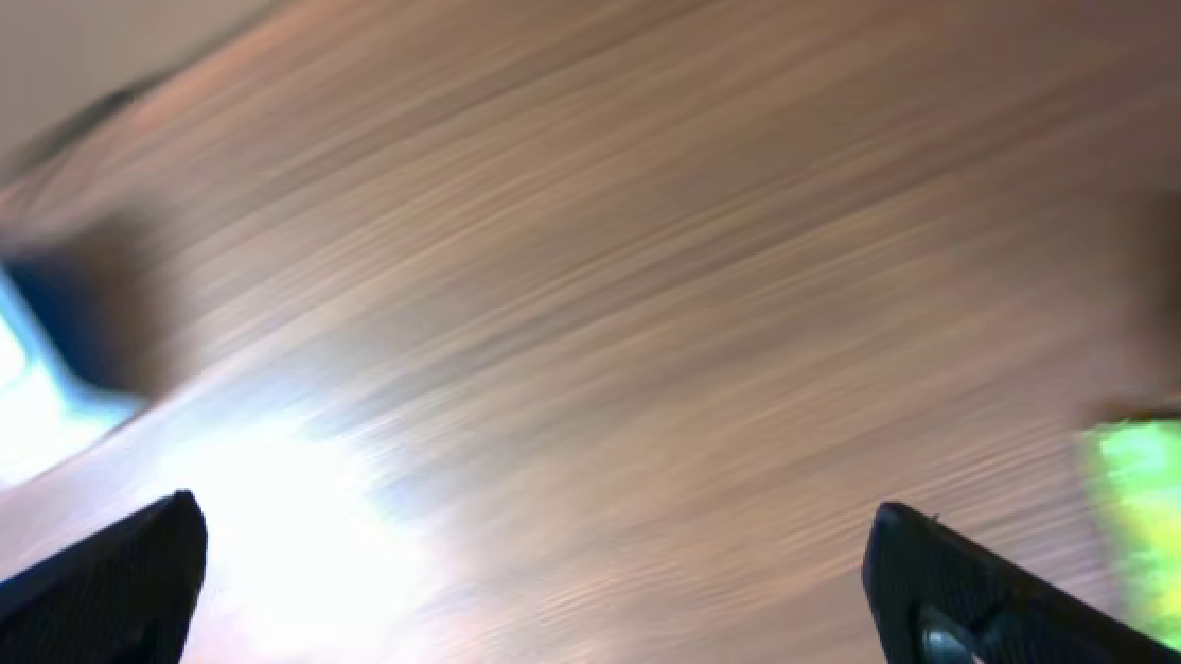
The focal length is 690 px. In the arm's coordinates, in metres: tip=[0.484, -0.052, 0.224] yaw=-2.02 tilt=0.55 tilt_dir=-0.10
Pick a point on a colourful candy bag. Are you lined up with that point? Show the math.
Colourful candy bag: pixel (1150, 459)
Spot straight below the gripper: (639, 399)
Error right in the picture ~ 0.201 m
Error up in the picture ~ -0.018 m
Picture right, in the arm's axes = (cos(yaw), sin(yaw)) = (cos(-2.02), sin(-2.02)) = (-0.434, -0.901)
Picture up, in the arm's axes = (-sin(yaw), cos(yaw)) = (0.901, -0.434)
Move = error right * picture right + error up * picture up = 0.201 * (-0.434, -0.901) + (-0.018) * (0.901, -0.434) = (-0.103, -0.173) m
Goal = tip + move = (0.484, -0.052) + (-0.103, -0.173) = (0.381, -0.225) m
Length of the move = sqrt((-0.103)**2 + (-0.173)**2) = 0.201 m
Lined up (within 0.02 m)? 0.201 >= 0.02, so no
